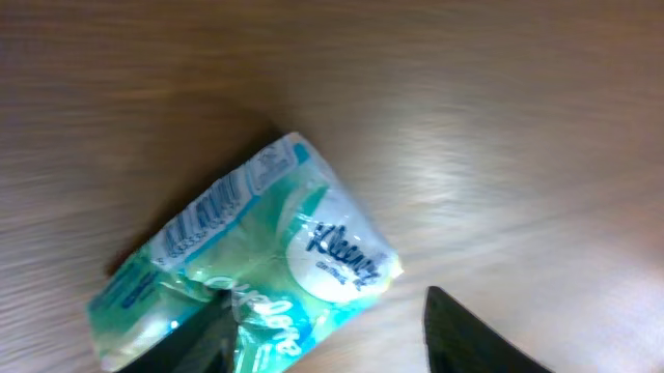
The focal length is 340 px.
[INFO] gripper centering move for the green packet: Left 0.6 inches; up 0.9 inches
